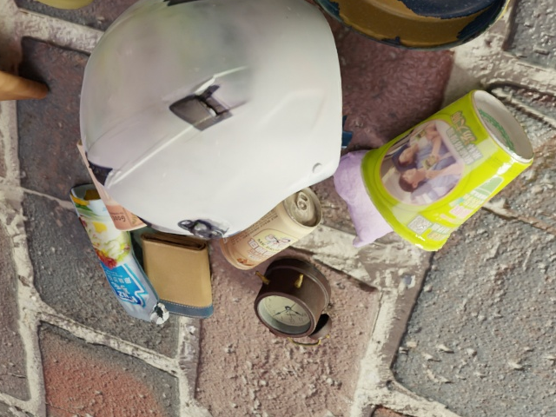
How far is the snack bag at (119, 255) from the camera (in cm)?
98.5
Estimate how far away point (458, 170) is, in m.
0.660
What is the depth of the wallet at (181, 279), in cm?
99.3
